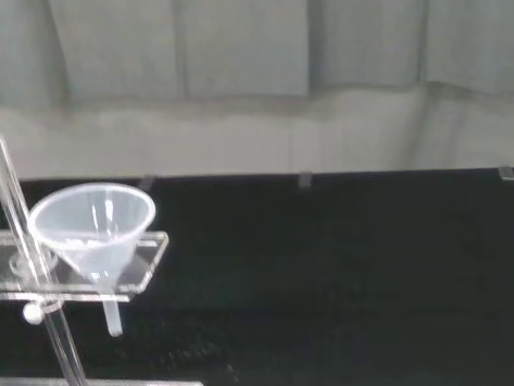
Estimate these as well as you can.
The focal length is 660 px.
The funnel located at 91,223 measures 8.0 cm across.
The scene depth at the funnel located at 91,223 is 52.3 cm.
